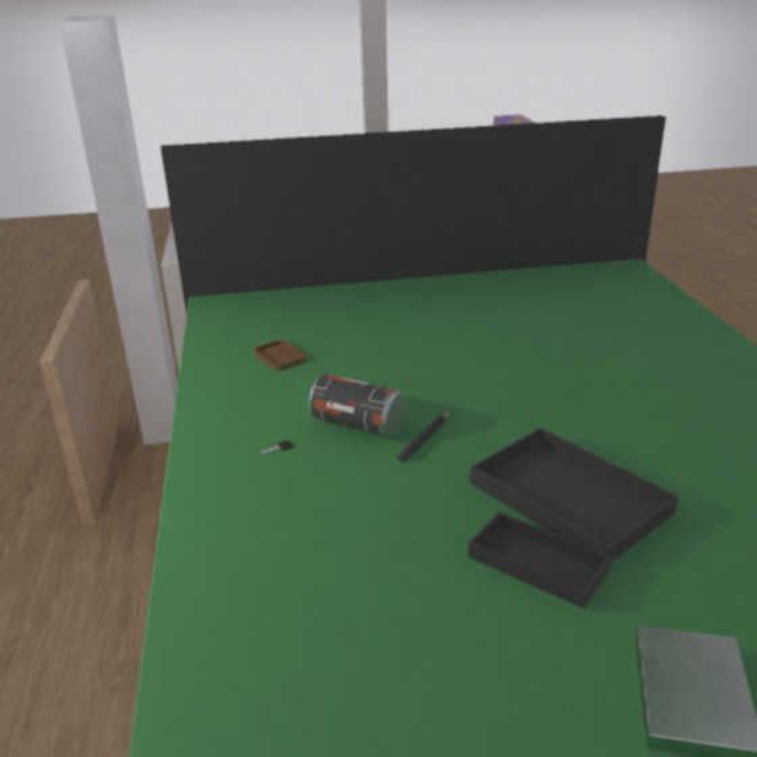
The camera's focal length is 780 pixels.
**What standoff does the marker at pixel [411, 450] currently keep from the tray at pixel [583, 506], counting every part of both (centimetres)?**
approximately 9.1 centimetres

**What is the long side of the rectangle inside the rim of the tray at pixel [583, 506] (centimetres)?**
approximately 19.6 centimetres

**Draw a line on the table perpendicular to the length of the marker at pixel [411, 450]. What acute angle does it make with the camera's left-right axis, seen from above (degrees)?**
approximately 33°

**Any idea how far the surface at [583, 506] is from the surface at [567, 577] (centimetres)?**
approximately 12.8 centimetres

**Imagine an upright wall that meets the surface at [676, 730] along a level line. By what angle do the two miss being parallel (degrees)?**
approximately 89°

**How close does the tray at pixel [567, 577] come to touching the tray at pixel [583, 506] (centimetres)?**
approximately 0.5 centimetres

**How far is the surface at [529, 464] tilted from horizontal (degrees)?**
approximately 0°

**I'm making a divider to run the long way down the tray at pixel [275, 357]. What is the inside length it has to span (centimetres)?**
approximately 8.1 centimetres

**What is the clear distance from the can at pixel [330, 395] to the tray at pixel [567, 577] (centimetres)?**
approximately 21.4 centimetres

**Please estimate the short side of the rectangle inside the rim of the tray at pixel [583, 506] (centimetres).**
approximately 12.7 centimetres

